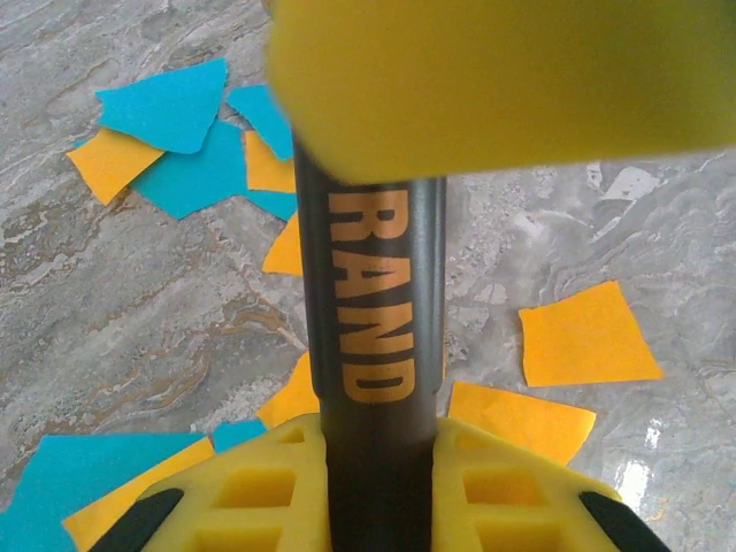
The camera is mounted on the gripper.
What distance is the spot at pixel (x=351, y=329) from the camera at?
7 cm
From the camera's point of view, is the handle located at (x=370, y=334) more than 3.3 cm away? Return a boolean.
True
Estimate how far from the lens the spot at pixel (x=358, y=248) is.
6 cm
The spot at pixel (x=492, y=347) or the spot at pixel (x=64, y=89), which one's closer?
The spot at pixel (x=492, y=347)
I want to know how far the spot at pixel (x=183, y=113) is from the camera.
26 cm
